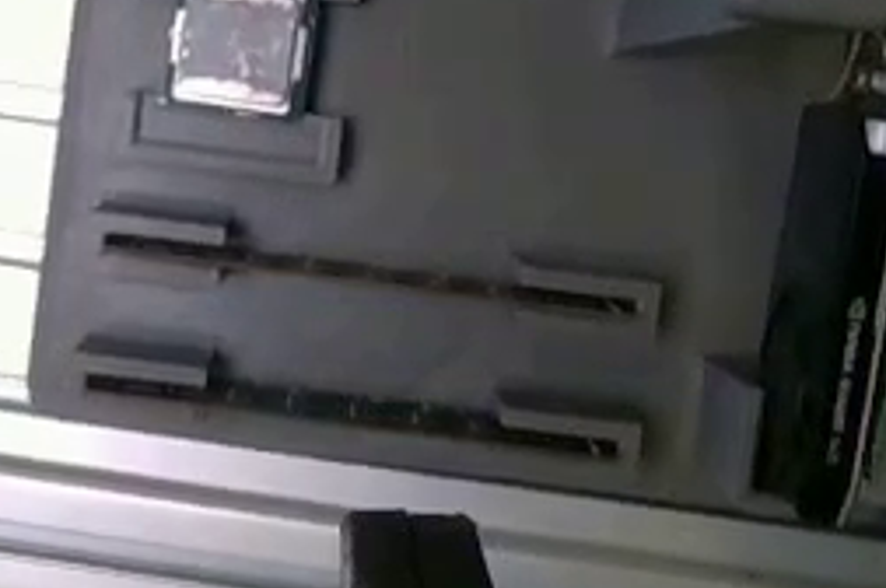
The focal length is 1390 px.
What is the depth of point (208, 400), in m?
0.355
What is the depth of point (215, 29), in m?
0.355
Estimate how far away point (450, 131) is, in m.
0.365
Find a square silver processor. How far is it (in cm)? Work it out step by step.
Pixel: (236, 26)
Opposite edges: (174, 34), (309, 53)
Size in pixels = sqrt((309 - 174)^2 + (53 - 34)^2) = 136 px
Physical size: about 3.5 cm
Depth = focal length * physical size / size in pixels = 1390 * 3.5 / 136 = 35.8 cm
